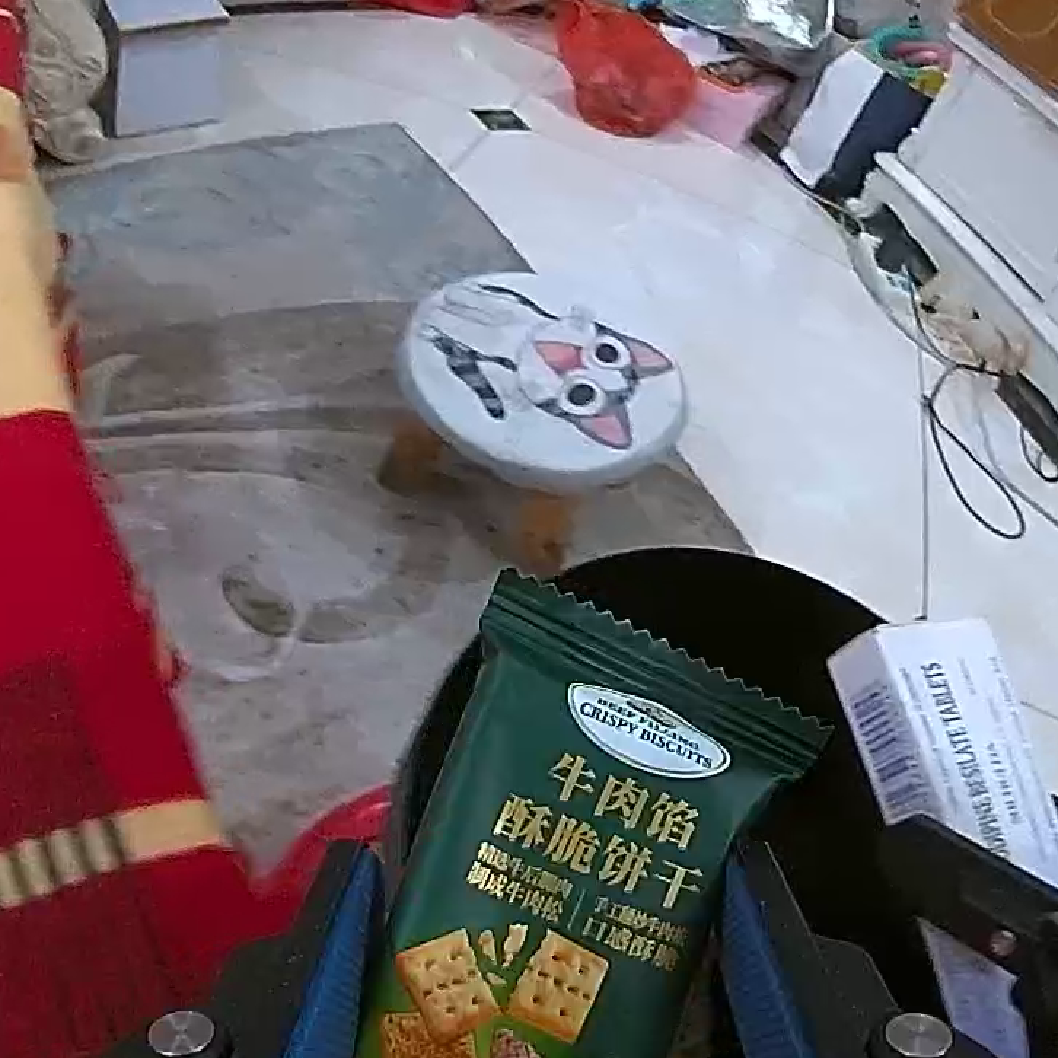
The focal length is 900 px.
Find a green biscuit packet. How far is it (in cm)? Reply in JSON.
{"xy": [604, 776], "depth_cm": 11.1}
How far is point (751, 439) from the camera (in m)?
1.077
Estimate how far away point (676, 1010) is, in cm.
10.4
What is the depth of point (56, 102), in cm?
92.5
